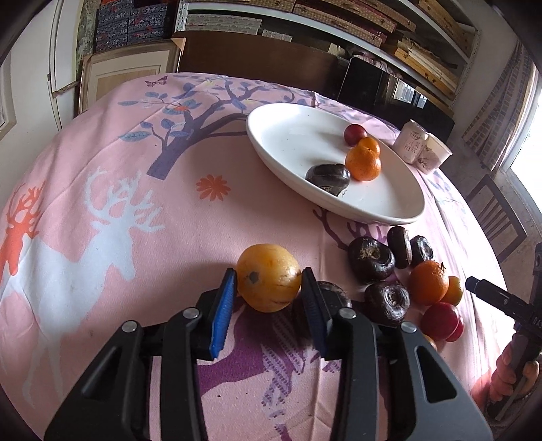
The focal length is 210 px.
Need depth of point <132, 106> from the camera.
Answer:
~26 centimetres
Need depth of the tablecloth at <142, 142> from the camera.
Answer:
~20 centimetres
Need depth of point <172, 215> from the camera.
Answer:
~16 centimetres
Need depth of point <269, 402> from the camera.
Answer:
~9 centimetres
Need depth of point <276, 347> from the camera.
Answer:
~11 centimetres
